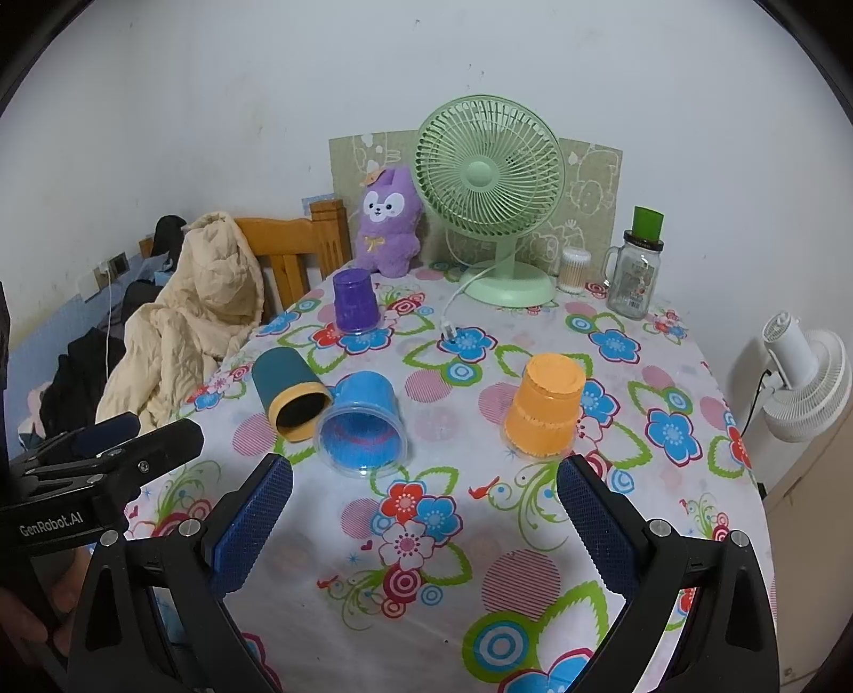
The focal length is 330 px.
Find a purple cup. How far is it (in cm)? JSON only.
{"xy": [356, 309], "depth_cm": 43.6}
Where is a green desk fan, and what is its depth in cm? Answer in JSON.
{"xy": [490, 169], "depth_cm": 35.5}
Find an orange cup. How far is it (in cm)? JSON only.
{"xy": [540, 422], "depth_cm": 25.6}
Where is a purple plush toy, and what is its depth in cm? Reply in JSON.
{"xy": [386, 244], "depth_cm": 57.9}
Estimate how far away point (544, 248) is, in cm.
59.3
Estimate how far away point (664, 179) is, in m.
0.42
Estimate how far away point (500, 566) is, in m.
0.20
